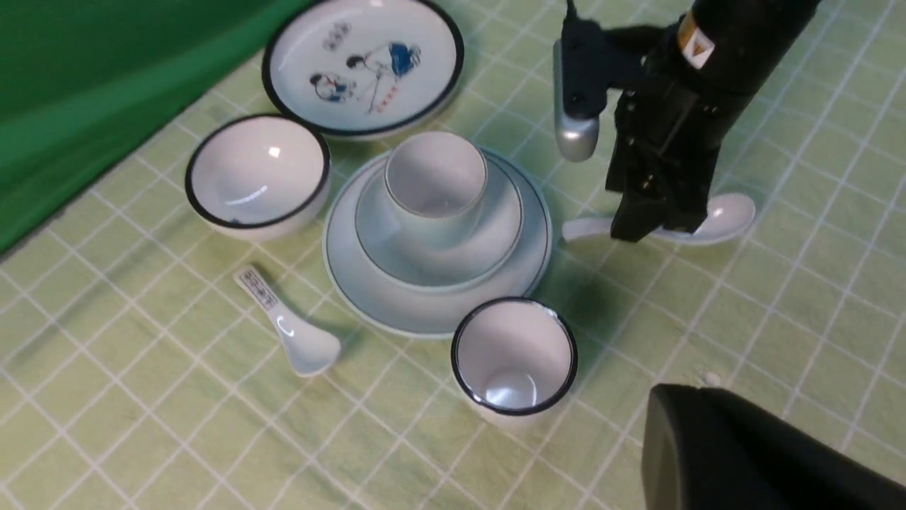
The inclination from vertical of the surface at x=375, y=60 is 88 deg.
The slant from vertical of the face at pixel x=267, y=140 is 44 deg.
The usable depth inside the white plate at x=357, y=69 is 1.7 cm.
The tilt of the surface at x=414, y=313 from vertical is 75 deg.
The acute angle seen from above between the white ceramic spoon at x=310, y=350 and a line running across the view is 43 deg.
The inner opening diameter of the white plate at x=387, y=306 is 16.4 cm.
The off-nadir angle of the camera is 31 deg.
